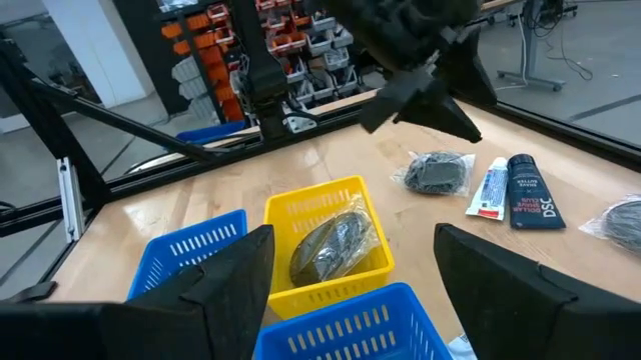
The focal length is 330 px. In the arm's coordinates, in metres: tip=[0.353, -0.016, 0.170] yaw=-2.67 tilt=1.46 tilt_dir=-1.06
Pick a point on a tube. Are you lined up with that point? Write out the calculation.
Tube: at (535, 214)
Going straight down, the gripper lands: below the picture
Offset right in the picture ≈ 0.166 m
Offset up in the picture ≈ 0.184 m
Picture right, in the arm's axes = (cos(yaw), sin(yaw)) = (cos(-2.67), sin(-2.67)) = (-0.891, -0.454)
Picture up, in the arm's axes = (-sin(yaw), cos(yaw)) = (0.454, -0.891)
Move = offset right × picture right + offset up × picture up = 0.166 × (-0.891, -0.454) + 0.184 × (0.454, -0.891) = (-0.064, -0.239) m
Goal = tip + move = (0.353, -0.016) + (-0.064, -0.239) = (0.289, -0.255) m
Length of the move = √((-0.064)² + (-0.239)²) = 0.247 m
Lined up (within 0.02 m)? 0.247 ≥ 0.02, so no
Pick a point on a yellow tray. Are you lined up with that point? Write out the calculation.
Yellow tray: at (298, 209)
Going straight down, the gripper lands: below the picture
Offset right in the picture ≈ -0.074 m
Offset up in the picture ≈ 0.236 m
Picture right, in the arm's axes = (cos(yaw), sin(yaw)) = (cos(-2.67), sin(-2.67)) = (-0.891, -0.454)
Picture up, in the arm's axes = (-sin(yaw), cos(yaw)) = (0.454, -0.891)
Move = offset right × picture right + offset up × picture up = -0.074 × (-0.891, -0.454) + 0.236 × (0.454, -0.891) = (0.173, -0.177) m
Goal = tip + move = (0.353, -0.016) + (0.173, -0.177) = (0.526, -0.193) m
Length of the move = √(0.173² + (-0.177)²) = 0.248 m
Lined up (within 0.02 m)? 0.248 ≥ 0.02, so no
